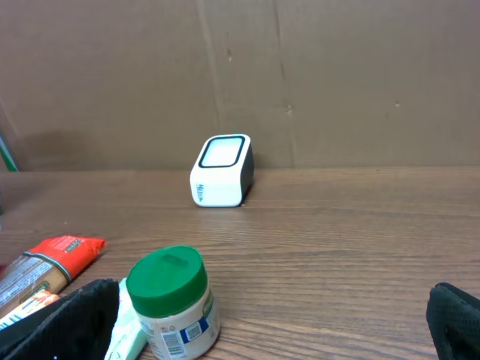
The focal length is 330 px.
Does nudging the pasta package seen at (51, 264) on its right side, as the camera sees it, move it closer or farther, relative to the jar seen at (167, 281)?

farther

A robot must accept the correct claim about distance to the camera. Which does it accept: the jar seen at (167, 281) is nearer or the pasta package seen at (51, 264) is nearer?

the jar is nearer

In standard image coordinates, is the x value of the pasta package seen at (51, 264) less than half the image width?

yes

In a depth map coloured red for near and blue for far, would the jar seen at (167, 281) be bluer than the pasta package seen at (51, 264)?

no

